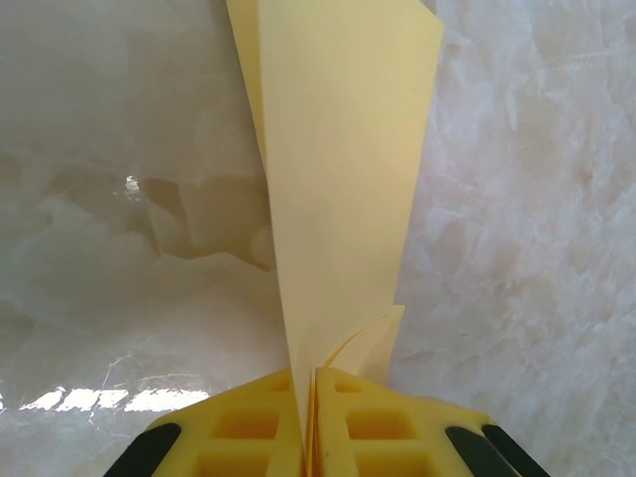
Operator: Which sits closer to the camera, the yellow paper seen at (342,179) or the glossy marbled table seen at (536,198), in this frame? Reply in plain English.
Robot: Comparing how far the yellow paper seen at (342,179) and the glossy marbled table seen at (536,198) are from the camera, the nearer is the yellow paper.
